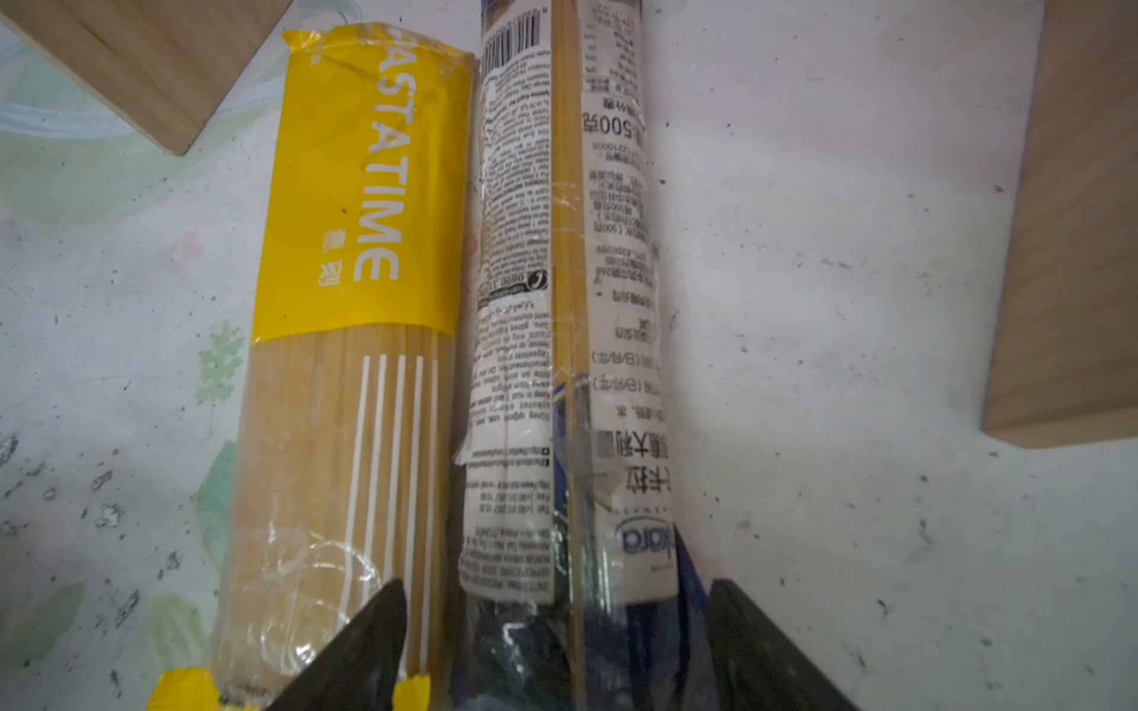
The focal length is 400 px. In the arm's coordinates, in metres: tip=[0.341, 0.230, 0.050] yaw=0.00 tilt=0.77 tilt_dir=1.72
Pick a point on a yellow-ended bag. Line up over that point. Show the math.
Yellow-ended bag: pixel (344, 400)
Spot straight below the gripper: (558, 597)
Error right in the picture ~ -0.070 m
Error up in the picture ~ 0.052 m
Picture right, in the arm's axes = (cos(yaw), sin(yaw)) = (cos(0.00), sin(0.00)) = (1.000, 0.000)
Picture up, in the arm's axes = (-sin(yaw), cos(yaw)) = (0.000, 1.000)
Move = error right * picture right + error up * picture up = -0.070 * (1.000, 0.000) + 0.052 * (0.000, 1.000) = (-0.070, 0.052) m
New position = tip + move = (0.341, 0.230) + (-0.070, 0.052) = (0.271, 0.282) m
Length of the move = sqrt((-0.070)**2 + 0.052**2) = 0.087 m
Lined up already (within 0.02 m)? 0.087 >= 0.02, so no
